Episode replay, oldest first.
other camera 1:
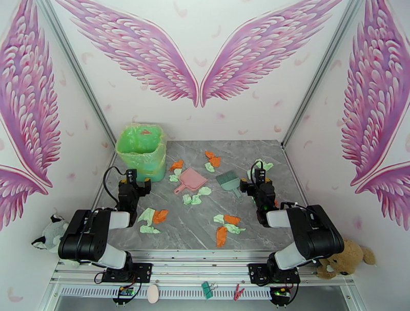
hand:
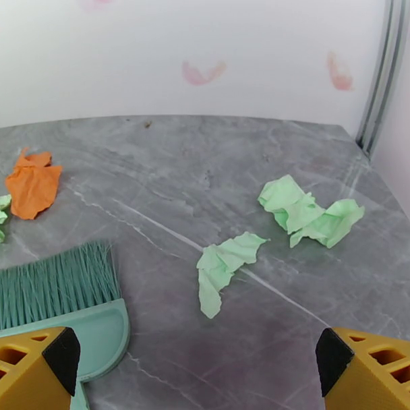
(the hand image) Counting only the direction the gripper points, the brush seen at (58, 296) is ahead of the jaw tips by 3.3 inches.
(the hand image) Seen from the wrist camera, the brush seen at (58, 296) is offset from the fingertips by 4.4 inches to the left.
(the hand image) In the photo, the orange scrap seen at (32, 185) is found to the left of the gripper.
